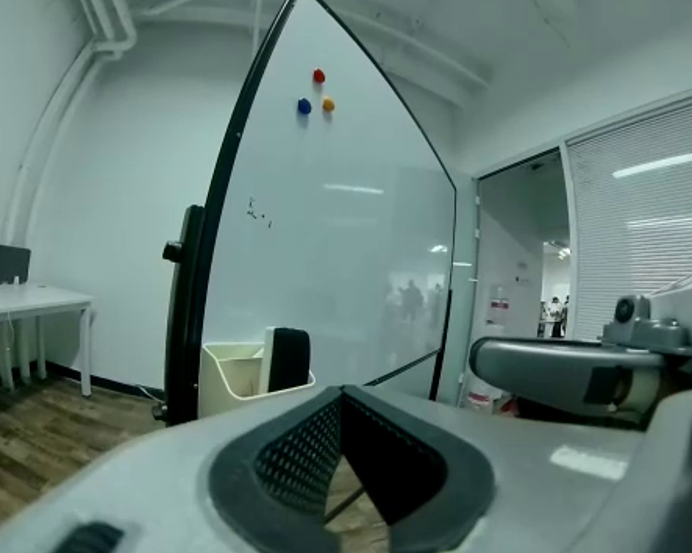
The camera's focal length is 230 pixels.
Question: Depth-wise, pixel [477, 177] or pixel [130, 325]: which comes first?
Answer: The closer one is pixel [130, 325].

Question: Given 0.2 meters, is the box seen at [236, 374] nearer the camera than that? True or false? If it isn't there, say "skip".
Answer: false

